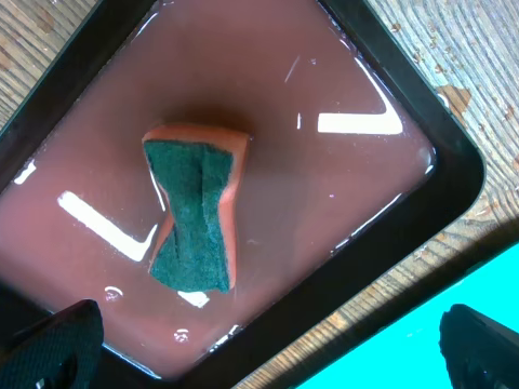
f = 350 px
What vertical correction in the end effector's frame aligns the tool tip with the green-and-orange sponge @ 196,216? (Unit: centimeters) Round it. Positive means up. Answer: -2
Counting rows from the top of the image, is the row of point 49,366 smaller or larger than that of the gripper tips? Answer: larger
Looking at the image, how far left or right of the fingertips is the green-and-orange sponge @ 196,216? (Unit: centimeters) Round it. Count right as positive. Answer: -4
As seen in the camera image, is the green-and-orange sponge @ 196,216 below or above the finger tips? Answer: above
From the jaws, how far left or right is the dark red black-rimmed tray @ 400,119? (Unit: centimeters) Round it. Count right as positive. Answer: +7
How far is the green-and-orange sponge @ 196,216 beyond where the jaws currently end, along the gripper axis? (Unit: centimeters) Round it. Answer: 9
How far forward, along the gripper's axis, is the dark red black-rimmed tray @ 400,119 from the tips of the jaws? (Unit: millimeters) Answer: 127
